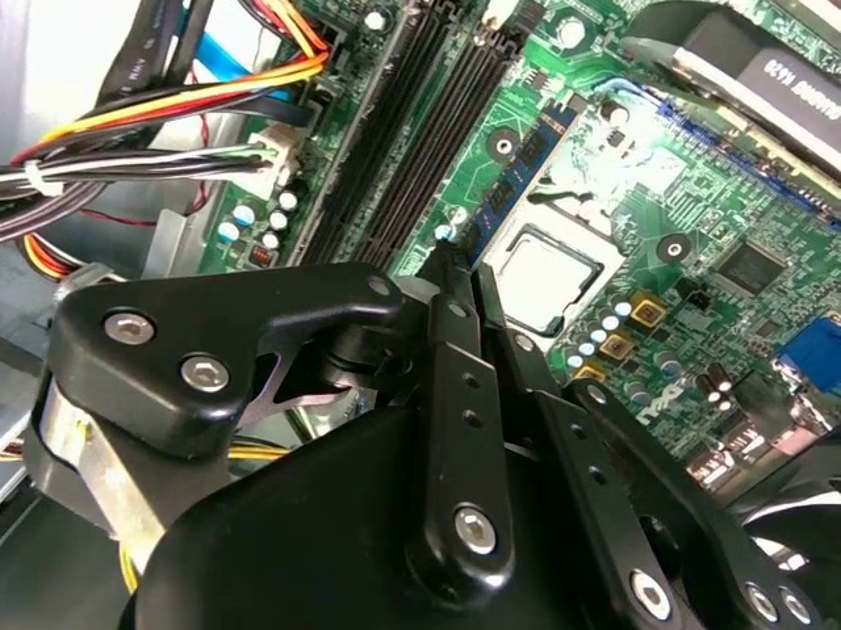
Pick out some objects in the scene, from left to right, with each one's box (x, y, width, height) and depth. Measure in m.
blue cable: [197, 33, 96, 69]; 0.134 m
green computer motherboard: [201, 0, 640, 480]; 0.193 m

